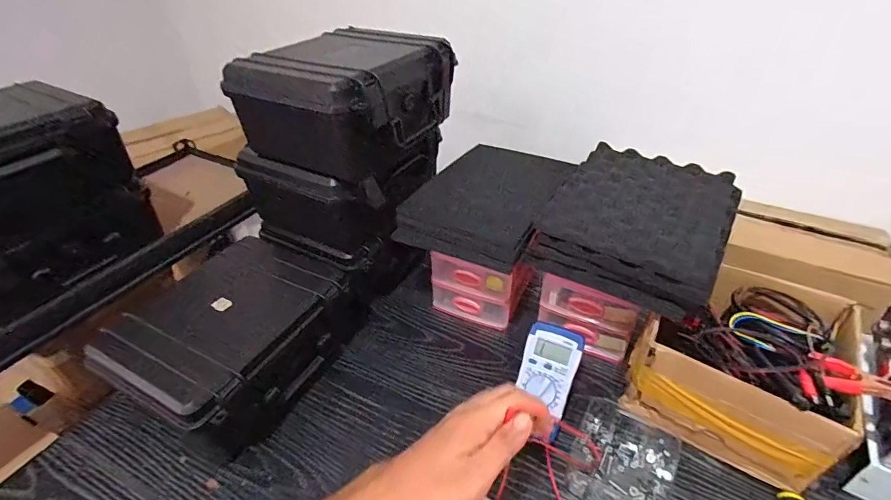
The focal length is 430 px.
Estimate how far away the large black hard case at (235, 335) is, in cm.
62.1
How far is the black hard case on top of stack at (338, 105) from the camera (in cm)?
63.2
